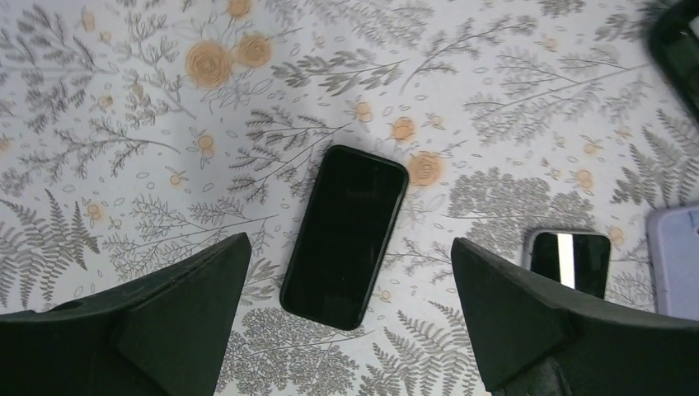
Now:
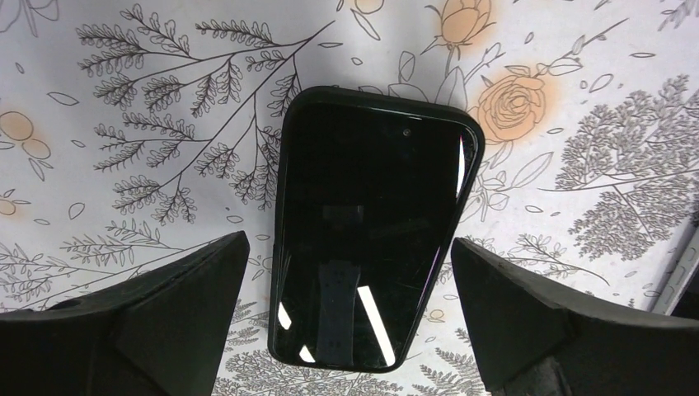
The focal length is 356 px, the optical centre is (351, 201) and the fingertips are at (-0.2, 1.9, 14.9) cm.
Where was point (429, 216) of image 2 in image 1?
[383, 221]
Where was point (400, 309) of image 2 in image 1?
[360, 288]
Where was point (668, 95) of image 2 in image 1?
[491, 175]
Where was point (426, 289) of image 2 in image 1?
[375, 273]
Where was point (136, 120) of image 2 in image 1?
[258, 148]
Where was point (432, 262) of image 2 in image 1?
[379, 253]
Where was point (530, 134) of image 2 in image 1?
[433, 184]
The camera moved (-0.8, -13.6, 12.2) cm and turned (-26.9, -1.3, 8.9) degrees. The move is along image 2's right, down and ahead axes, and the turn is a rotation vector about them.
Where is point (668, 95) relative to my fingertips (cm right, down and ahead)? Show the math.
Same point in image 1: (491, 175)
Lens distortion: small
With the camera's turn undone = (491, 175) rotated by (26.9, 1.3, -8.9) degrees = (506, -43)
Parallax in x = 506 - 668 = -162 px
Pixels from centre = 506 - 351 = 155 px
Depth = (focal length * move right - pixels from centre * move ahead) / parallax = (356 * (-0.8) - 155 * 12.2) / (-162) = (-284.8 - 1891) / (-162) = -2175.8 / (-162) = 13.4 cm
Right of the camera: about 12.1 cm
Down from the camera: about -4.1 cm
Offset = (right, down, depth) - fingertips = (12.1, -4.1, 13.4) - (-0.2, 1.9, 14.9) = (12.3, -6.0, -1.5) cm
Would closing now pinch that exact spot? no
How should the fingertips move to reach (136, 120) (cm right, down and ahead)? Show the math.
Same point in image 1: (258, 148)
Lens distortion: small
With the camera's turn undone = (258, 148) rotated by (26.9, 1.3, -8.9) degrees = (226, -30)
Parallax in y = -30 - 120 = -150 px
Pixels from centre = -30 - 201 = -231 px
Depth = (focal length * move down - pixels from centre * move ahead) / parallax = (356 * (-13.6) - (-231) * 12.2) / (-150) = (-4841.6 - (-2818.2)) / (-150) = -2023.4 / (-150) = 13.5 cm
Right of the camera = (x - centre x) * depth / focal length = (136 - 351) * 13.5 / 356 = -8.2 cm
Down from the camera = (y - centre y) * depth / focal length = (120 - 201) * 13.5 / 356 = -3.1 cm
Offset = (right, down, depth) - fingertips = (-8.2, -3.1, 13.5) - (-0.2, 1.9, 14.9) = (-8.0, -5.0, -1.4) cm
Would closing now pinch that exact spot? no
